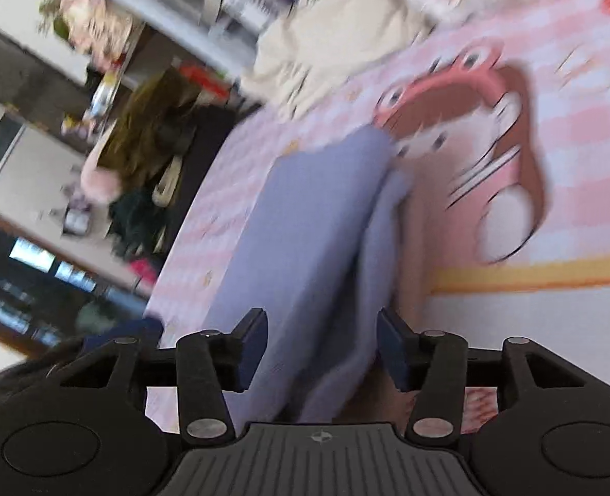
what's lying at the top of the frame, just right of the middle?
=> It's a crumpled piece of cream fabric, possibly a bag.
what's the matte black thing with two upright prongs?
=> a two-finger gripper
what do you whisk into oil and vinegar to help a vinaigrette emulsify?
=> mustard
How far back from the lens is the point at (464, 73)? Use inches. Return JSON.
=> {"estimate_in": 10.2}
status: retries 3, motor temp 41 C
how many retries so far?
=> 3 retries
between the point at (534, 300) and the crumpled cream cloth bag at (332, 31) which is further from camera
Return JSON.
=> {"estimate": "crumpled cream cloth bag at (332, 31)"}
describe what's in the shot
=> A black gripper has its fingers around a folded lavender cloth standing on a pink checked surface with a cartoon print, with blurry clutter on the left.
